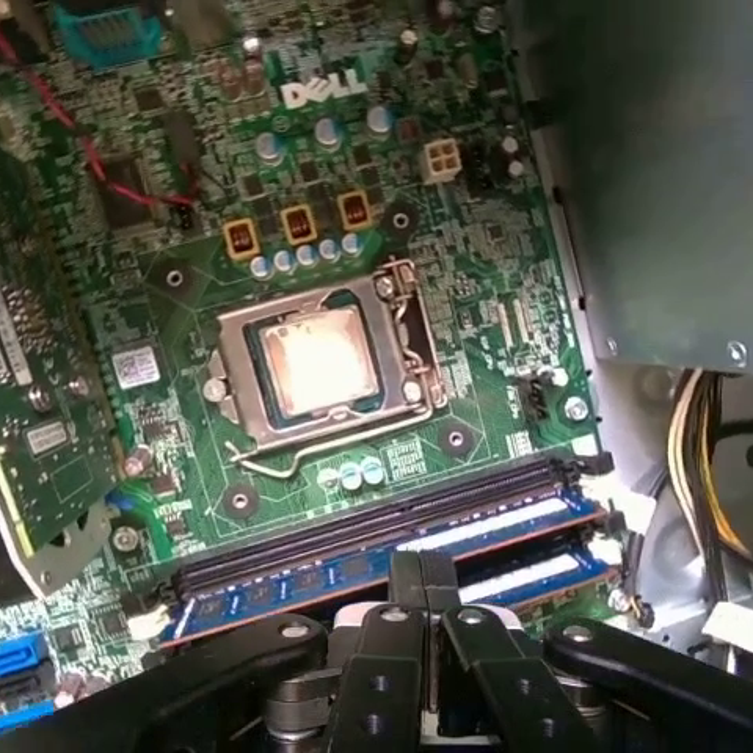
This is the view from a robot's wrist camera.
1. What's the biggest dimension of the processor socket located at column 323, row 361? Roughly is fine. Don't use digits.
seven centimetres
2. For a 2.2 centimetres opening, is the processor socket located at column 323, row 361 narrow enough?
no
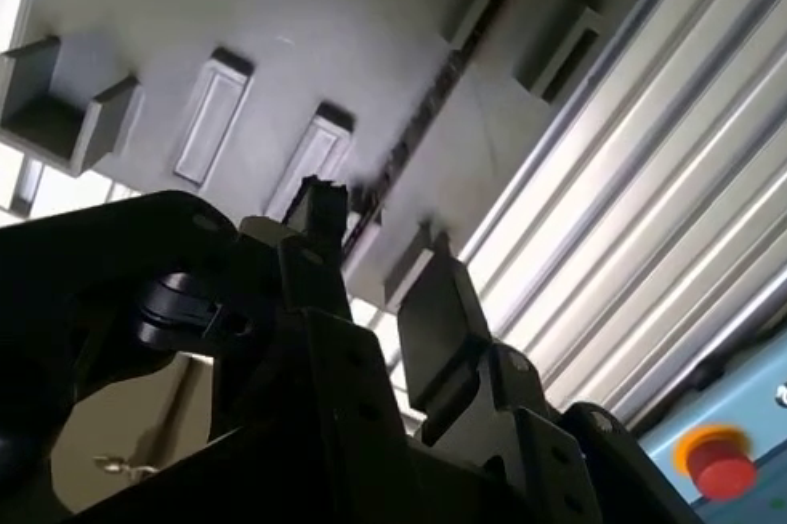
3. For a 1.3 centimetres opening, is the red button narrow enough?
no
